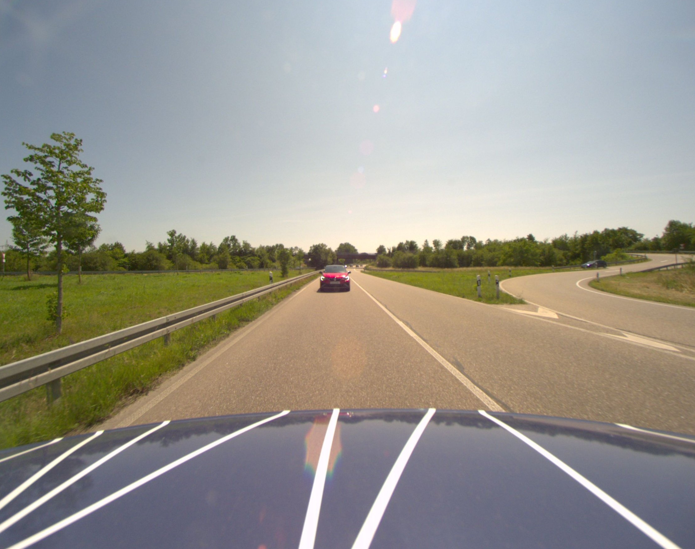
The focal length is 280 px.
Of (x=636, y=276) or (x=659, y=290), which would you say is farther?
(x=636, y=276)

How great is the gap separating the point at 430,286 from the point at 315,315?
41.7 feet

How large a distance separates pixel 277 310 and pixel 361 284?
42.6ft

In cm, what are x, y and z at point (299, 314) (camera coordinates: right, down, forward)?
(-170, 138, 973)

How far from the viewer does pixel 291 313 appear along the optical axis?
1004 centimetres

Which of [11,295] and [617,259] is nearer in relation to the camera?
[11,295]

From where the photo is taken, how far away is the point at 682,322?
8406 mm

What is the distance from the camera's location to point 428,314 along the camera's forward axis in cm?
934

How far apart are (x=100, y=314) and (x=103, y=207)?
4479mm

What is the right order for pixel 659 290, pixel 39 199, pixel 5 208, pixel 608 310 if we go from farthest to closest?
1. pixel 659 290
2. pixel 608 310
3. pixel 39 199
4. pixel 5 208

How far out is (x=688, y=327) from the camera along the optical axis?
7633 millimetres

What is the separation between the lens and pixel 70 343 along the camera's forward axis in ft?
20.6

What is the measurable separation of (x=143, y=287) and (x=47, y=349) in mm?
12443

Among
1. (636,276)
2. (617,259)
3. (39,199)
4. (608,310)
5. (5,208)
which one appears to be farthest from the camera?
(617,259)

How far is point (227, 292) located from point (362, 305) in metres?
9.63

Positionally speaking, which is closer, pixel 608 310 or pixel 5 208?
pixel 5 208

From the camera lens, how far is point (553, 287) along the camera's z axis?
69.3ft

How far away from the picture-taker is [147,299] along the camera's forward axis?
12846 mm

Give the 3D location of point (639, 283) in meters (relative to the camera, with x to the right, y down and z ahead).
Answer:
(25.55, 0.78, 25.98)

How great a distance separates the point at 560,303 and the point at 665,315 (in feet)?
9.64

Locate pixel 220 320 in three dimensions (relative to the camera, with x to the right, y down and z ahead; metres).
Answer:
(-3.38, 1.22, 7.35)

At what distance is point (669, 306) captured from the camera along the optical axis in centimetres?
1239

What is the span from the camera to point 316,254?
6274 centimetres
